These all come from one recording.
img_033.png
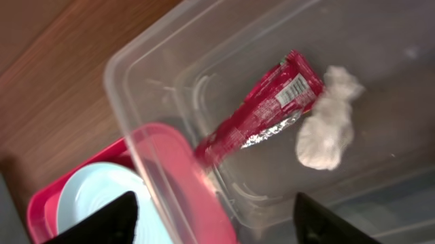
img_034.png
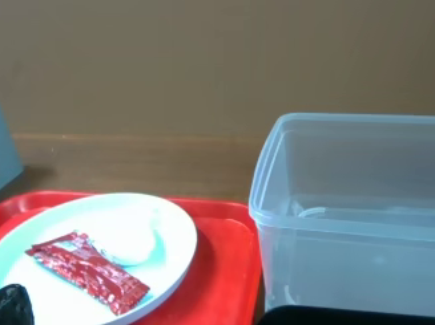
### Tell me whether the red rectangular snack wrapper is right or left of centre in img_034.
left

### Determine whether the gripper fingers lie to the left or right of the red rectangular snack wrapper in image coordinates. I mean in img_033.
left

